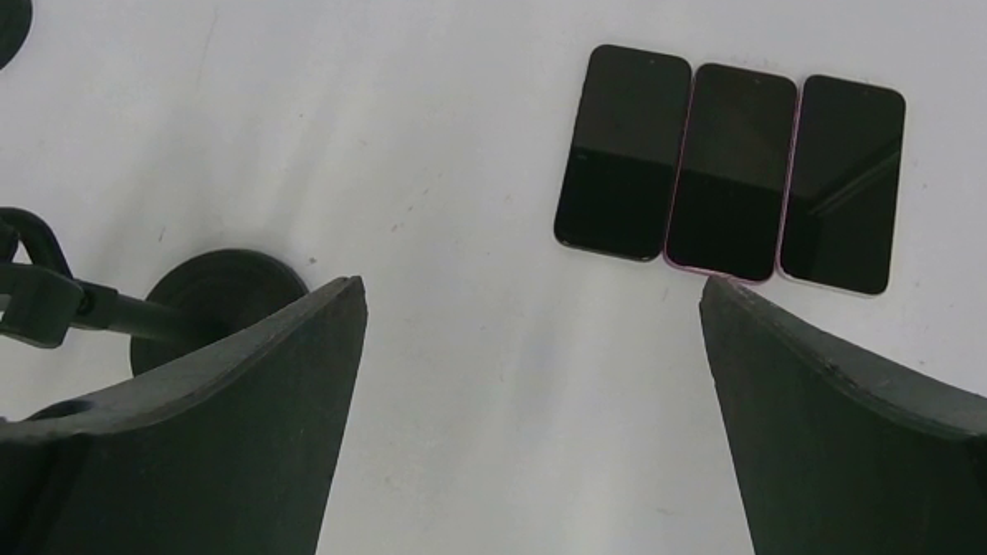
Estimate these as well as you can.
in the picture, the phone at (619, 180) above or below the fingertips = above
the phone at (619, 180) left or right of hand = right
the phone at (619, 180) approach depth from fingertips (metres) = 0.205
